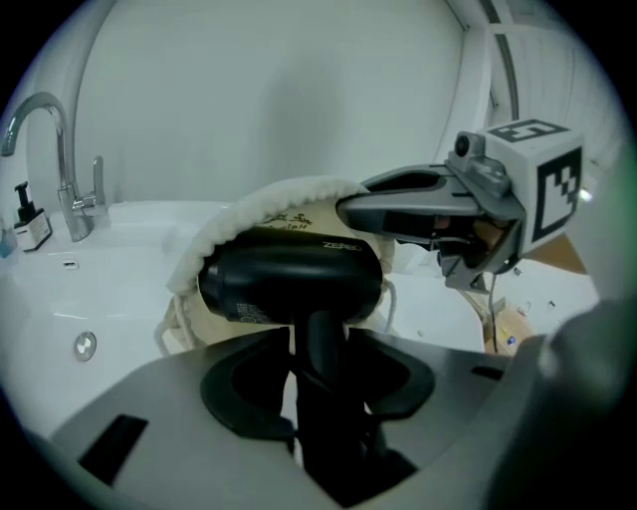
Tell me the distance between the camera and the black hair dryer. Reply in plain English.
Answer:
It's roughly 98 millimetres from the lens.
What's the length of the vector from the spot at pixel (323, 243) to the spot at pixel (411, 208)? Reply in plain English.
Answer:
They're about 66 millimetres apart.
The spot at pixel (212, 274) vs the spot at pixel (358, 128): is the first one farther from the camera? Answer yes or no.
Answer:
No.
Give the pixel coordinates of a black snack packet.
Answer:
No black snack packet in view, so I can't say.
